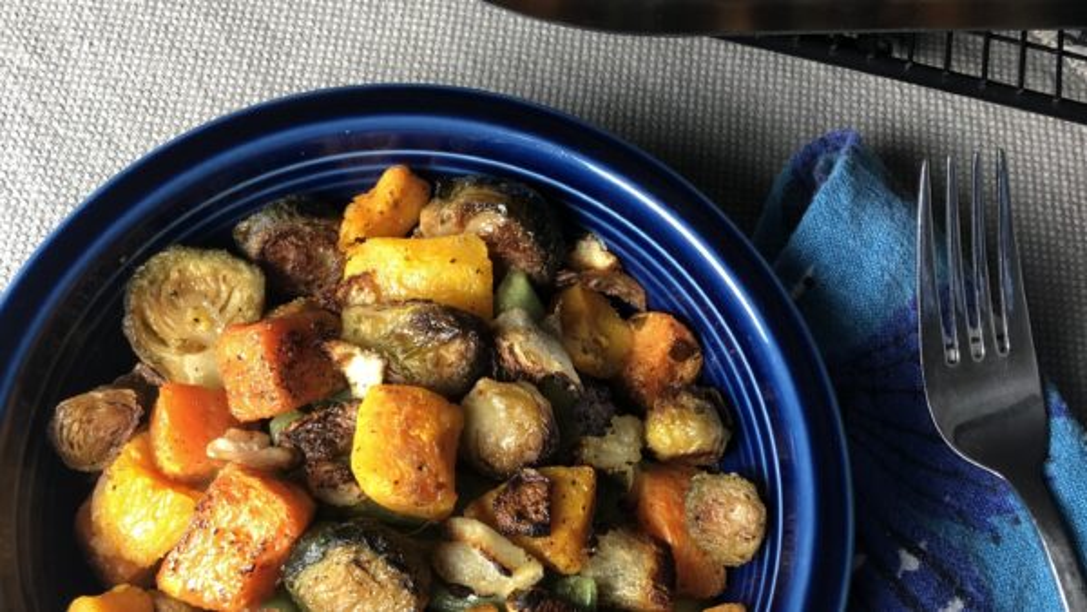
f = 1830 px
(1) In the real world, how wide is the orange squash piece seen at (134, 515) in millimetres?
Solution: Something like 22 mm.
(2) How long would the roasted brussels sprout seen at (423, 343) be if I held it up to a ruler in millimetres?
Solution: Estimated 35 mm.
(3) Tell me how long the fork tine seen at (1010, 272) is, end to end. [millimetres]
Solution: Roughly 50 mm at its longest.
(4) How far away from the viewer does the orange squash piece seen at (134, 515) sit in millimetres?
Solution: The orange squash piece seen at (134, 515) sits about 412 mm away.
(5) What's the distance to the fork tine seen at (1010, 272) from the camera position in millimetres?
Solution: The depth is 462 mm.
(6) How long is the roasted vegetable seen at (421, 272) from one end to the other in millimetres?
Solution: About 34 mm.
